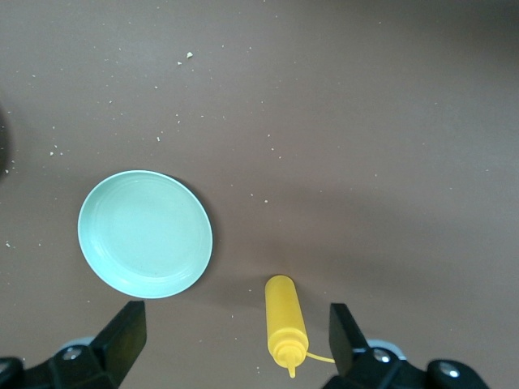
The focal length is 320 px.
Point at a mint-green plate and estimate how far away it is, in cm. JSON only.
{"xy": [144, 232], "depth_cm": 47.8}
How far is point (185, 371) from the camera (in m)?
0.541
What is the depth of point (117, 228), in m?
0.476
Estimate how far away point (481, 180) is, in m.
0.452
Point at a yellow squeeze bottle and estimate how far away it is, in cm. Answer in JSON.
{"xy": [287, 336], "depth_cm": 35.8}
